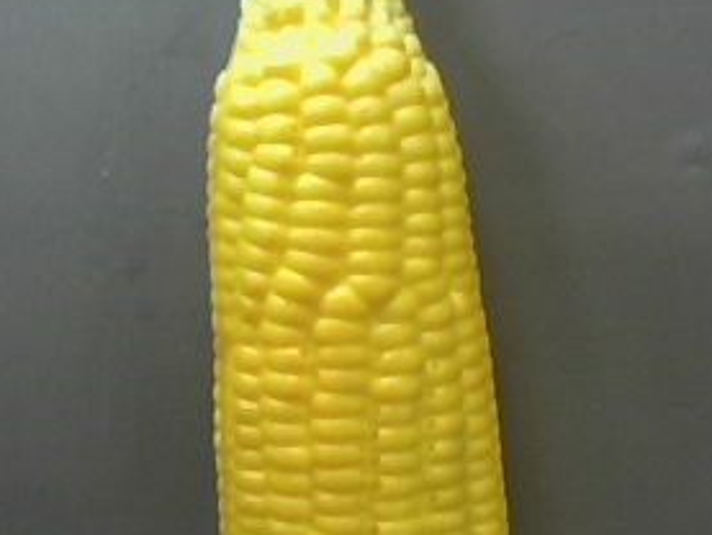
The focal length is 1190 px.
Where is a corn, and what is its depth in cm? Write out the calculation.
Location: (363, 525)
Edge pixels: (216, 371), (488, 353)
Apparent span = √((488 − 216)² + (371 − 353)²) = 273 px
Real span ≈ 4.3 cm
Distance = focal length × real span / apparent span = 1190 × 4.3 / 273 = 18.7 cm
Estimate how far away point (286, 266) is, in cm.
17.8
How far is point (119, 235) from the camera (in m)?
0.226
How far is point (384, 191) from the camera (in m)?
0.177
